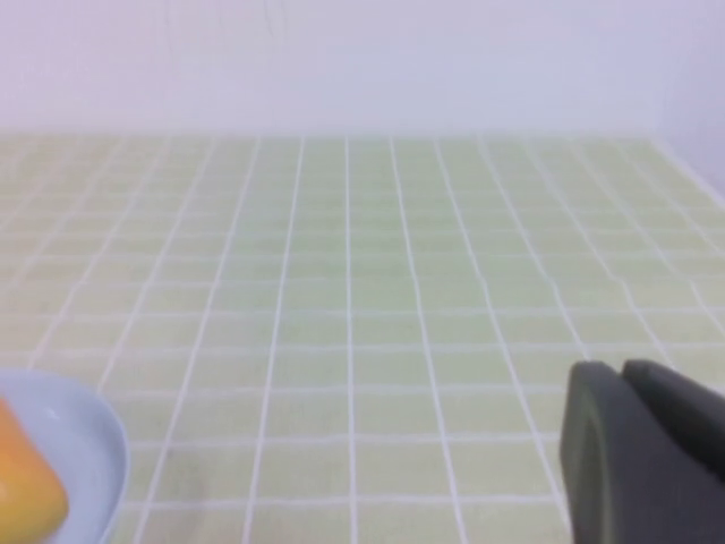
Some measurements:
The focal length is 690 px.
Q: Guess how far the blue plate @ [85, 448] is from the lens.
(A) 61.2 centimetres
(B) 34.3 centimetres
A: (B) 34.3 centimetres
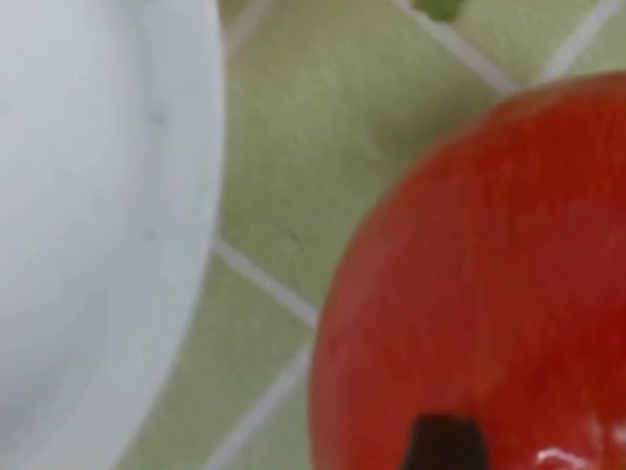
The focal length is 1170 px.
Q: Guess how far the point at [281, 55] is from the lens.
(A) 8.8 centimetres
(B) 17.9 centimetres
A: (B) 17.9 centimetres
